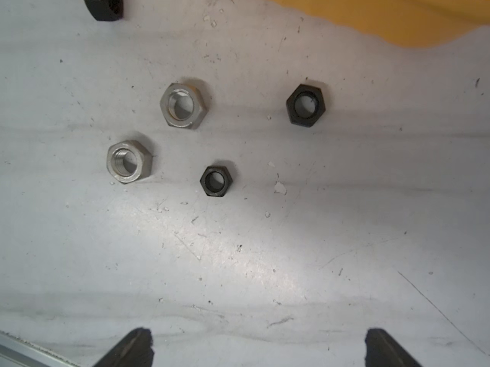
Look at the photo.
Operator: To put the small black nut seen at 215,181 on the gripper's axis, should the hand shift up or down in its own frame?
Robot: up
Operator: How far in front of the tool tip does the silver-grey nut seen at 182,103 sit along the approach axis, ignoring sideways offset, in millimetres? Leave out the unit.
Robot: 103
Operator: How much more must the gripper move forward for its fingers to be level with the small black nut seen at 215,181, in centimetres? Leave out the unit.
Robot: 9.2
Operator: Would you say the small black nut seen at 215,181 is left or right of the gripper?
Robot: left
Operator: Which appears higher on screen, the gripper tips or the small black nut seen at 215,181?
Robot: the small black nut seen at 215,181
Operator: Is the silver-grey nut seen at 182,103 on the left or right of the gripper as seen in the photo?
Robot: left
